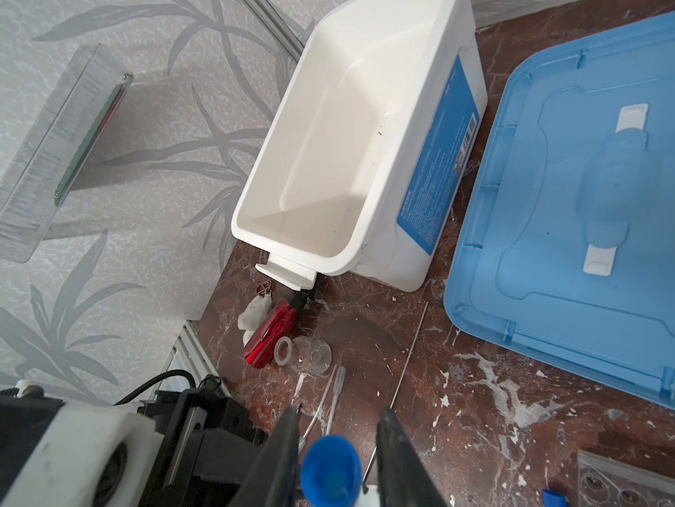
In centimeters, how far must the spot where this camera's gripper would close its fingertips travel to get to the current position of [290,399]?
39.6

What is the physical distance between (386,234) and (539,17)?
38.0cm

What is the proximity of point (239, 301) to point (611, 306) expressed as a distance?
0.598 metres

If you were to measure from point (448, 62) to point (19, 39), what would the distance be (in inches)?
26.80

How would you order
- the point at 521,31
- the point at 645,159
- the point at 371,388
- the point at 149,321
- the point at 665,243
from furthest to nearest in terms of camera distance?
the point at 149,321, the point at 521,31, the point at 371,388, the point at 645,159, the point at 665,243

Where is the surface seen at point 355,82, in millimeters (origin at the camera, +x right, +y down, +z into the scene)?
(29, -258, 461)

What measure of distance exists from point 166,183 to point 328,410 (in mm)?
583

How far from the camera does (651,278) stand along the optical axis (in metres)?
0.239

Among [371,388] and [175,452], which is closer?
[175,452]

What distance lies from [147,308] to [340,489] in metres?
0.782

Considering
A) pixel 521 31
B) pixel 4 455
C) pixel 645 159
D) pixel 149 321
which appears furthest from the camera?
pixel 149 321

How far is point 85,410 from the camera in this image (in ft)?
0.291

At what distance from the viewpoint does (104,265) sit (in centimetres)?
62.0

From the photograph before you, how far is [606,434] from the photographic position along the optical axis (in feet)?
0.754

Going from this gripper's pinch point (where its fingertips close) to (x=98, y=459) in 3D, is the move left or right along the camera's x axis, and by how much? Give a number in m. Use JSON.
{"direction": "left", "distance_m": 0.073}

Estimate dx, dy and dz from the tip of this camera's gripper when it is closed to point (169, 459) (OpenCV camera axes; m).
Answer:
(-0.082, 0.046, 0.048)

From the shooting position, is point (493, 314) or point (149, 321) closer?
point (493, 314)

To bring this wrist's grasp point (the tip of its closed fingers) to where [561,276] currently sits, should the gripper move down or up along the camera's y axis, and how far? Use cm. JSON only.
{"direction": "up", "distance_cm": 3.0}

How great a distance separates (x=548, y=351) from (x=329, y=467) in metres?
0.271

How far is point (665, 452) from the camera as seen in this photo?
21.0 cm

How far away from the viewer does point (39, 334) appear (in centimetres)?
58.0

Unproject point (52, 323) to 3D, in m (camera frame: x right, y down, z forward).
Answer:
(-0.600, 0.136, 0.588)

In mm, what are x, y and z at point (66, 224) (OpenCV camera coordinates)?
(-544, -54, 563)

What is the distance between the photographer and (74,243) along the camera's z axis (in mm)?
578

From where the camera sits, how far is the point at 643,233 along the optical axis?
25.1 cm

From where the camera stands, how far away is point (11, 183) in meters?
0.489
